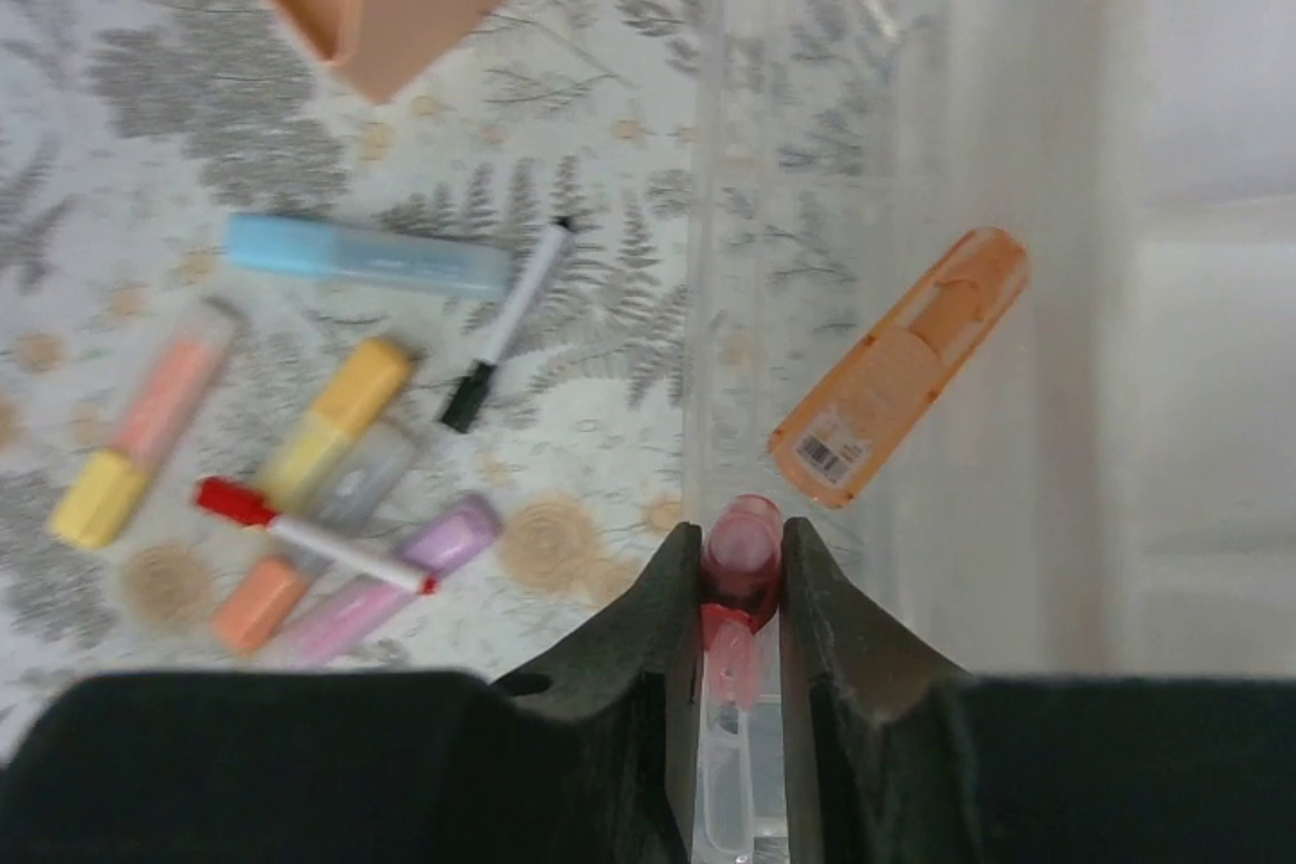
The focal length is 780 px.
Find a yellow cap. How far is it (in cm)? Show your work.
Pixel: (99, 503)
Edges: (70, 544), (128, 461)
Apparent size = sqrt((128 - 70)^2 + (544 - 461)^2) = 101 px
Actual size ≈ 4.3 cm
Depth = focal length * actual size / apparent size = 780 * 4.3 / 101 = 33.2 cm
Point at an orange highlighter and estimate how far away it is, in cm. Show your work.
Pixel: (841, 432)
Edges: (795, 485), (1016, 243)
Apparent size = sqrt((1016 - 795)^2 + (485 - 243)^2) = 328 px
Actual size ≈ 8.5 cm
Depth = focal length * actual size / apparent size = 780 * 8.5 / 328 = 20.2 cm
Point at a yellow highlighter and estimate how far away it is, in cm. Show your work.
Pixel: (369, 378)
Edges: (271, 502), (395, 345)
Apparent size = sqrt((395 - 271)^2 + (502 - 345)^2) = 200 px
Actual size ≈ 8.6 cm
Depth = focal length * actual size / apparent size = 780 * 8.6 / 200 = 33.5 cm
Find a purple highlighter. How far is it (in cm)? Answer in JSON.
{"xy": [342, 620], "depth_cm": 33.6}
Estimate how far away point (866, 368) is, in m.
0.19
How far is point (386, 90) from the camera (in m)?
0.33
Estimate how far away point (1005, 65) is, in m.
0.20
